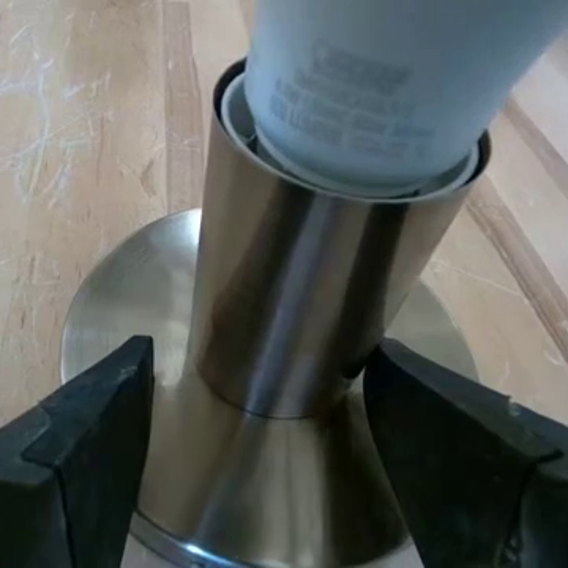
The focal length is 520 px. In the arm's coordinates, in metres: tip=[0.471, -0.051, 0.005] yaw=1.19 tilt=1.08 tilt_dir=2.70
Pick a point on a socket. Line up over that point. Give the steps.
Socket: at (316, 300)
Where the gripper would land: (258, 373)
Offset right in the picture ≈ 0.001 m
Offset up in the picture ≈ -0.008 m (measured in the arm's xy plane; from this camera angle, the point appears above the landing spot)
Picture right, in the arm's axes = (cos(yaw), sin(yaw)) = (cos(1.19), sin(1.19)) = (0.372, 0.928)
Picture up, in the arm's axes = (-sin(yaw), cos(yaw)) = (-0.928, 0.372)
Move = offset right × picture right + offset up × picture up = 0.001 × (0.372, 0.928) + (-0.008) × (-0.928, 0.372) = (0.008, -0.002) m
Target = tip + move = (0.471, -0.051) + (0.008, -0.002) = (0.479, -0.053) m
Distance to move = √(0.008² + (-0.002)²) = 0.008 m
Already lined up (within 0.02 m)? 0.008 < 0.02, so yes
